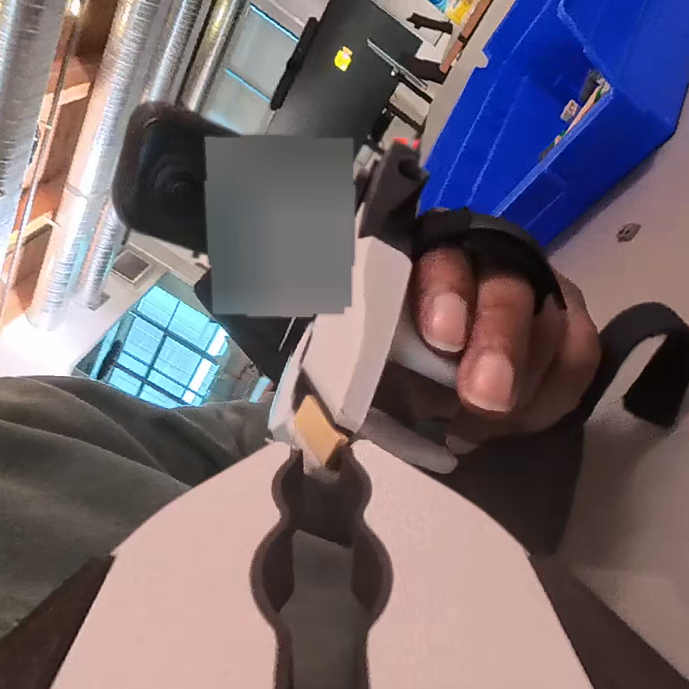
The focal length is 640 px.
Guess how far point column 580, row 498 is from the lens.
27.6 centimeters.
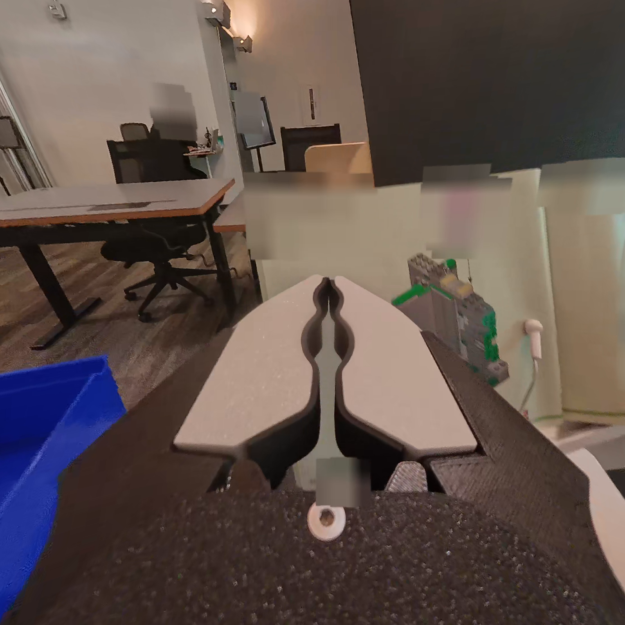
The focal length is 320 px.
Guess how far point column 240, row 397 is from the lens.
7.5 centimeters.
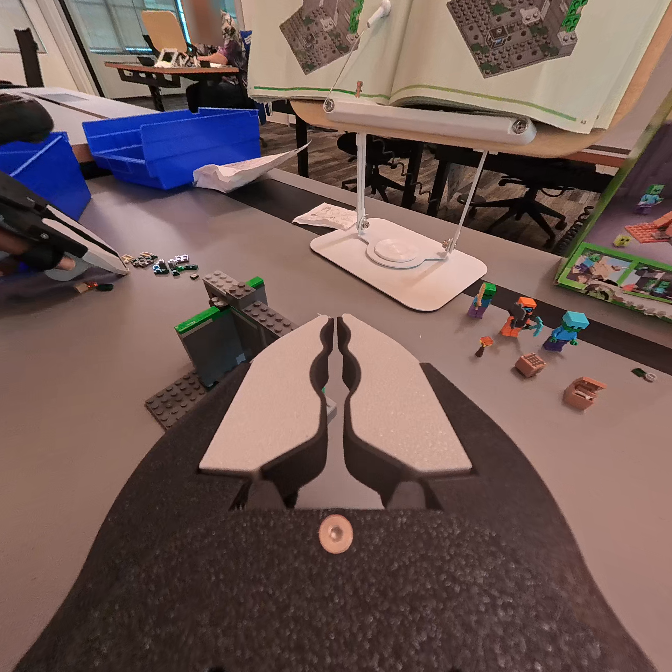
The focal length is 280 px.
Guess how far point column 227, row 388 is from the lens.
8.6 centimeters.
